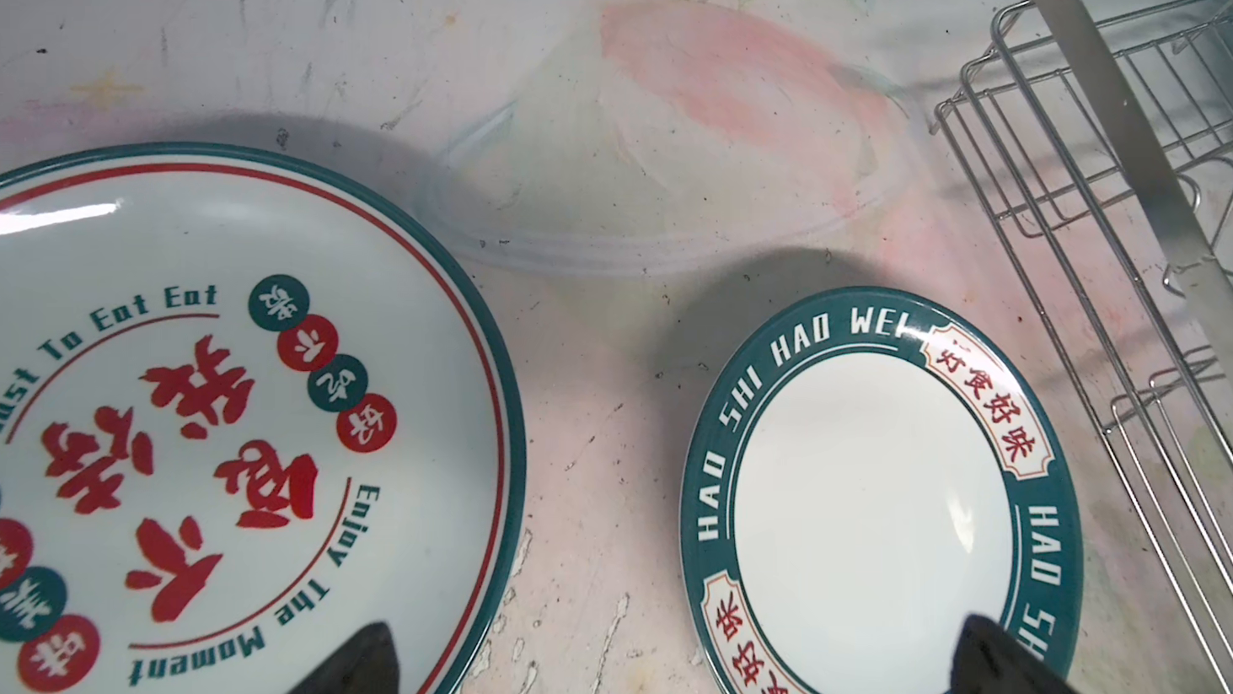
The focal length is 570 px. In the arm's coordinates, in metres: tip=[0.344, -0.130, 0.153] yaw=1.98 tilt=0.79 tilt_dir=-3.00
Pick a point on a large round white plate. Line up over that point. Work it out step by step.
Large round white plate: pixel (207, 439)
Spot straight below the gripper: (571, 559)
Error right in the image: about -0.120 m
Error up in the image: about 0.039 m
Image right, in the arm's axes = (cos(yaw), sin(yaw)) = (cos(1.98), sin(1.98)) = (-0.398, 0.917)
Image up, in the arm's axes = (-sin(yaw), cos(yaw)) = (-0.917, -0.398)
Move = error right * image right + error up * image up = -0.120 * (-0.398, 0.917) + 0.039 * (-0.917, -0.398) = (0.012, -0.126) m
Goal = tip + move = (0.344, -0.130) + (0.012, -0.126) = (0.356, -0.256) m
Distance to move = sqrt(0.012^2 + (-0.126)^2) = 0.127 m
Lined up before moving (within 0.02 m)? 0.127 >= 0.02, so no
